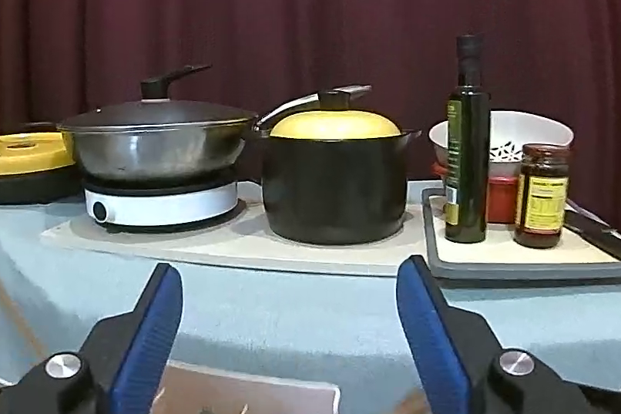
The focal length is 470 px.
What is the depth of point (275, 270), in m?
0.584
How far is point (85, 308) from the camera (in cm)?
55.1
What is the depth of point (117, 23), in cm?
105.5
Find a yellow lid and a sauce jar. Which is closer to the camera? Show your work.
Yellow lid: pixel (310, 123), depth: about 63.9 cm
Sauce jar: pixel (545, 165), depth: about 52.7 cm
Comparison: 52.7 < 63.9
Closer to the camera: sauce jar
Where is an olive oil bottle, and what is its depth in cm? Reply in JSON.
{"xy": [468, 116], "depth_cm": 56.3}
